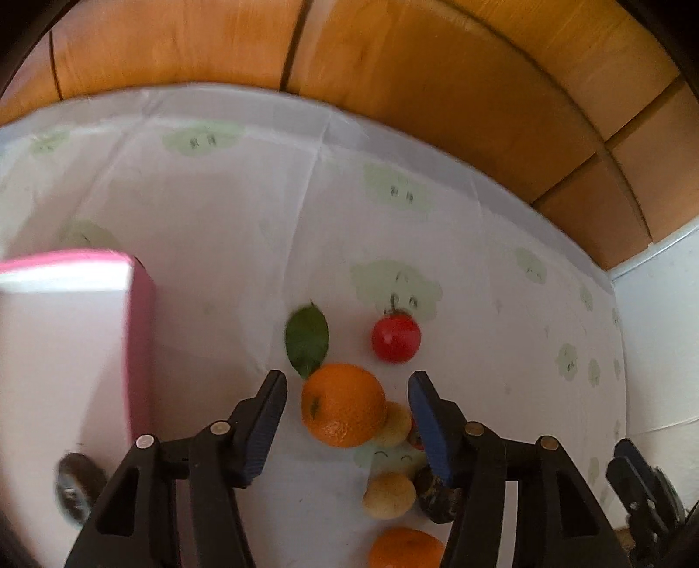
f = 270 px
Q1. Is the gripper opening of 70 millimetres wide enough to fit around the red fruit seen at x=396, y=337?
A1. yes

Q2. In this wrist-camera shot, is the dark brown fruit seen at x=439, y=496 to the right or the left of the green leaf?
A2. right

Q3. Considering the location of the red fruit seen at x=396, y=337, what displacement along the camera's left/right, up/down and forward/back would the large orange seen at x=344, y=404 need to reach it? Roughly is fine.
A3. right 26 millimetres; up 21 millimetres; forward 36 millimetres

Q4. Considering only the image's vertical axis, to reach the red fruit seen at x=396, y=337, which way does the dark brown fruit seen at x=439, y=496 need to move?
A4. up

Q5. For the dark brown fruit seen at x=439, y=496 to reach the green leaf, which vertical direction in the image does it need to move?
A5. up

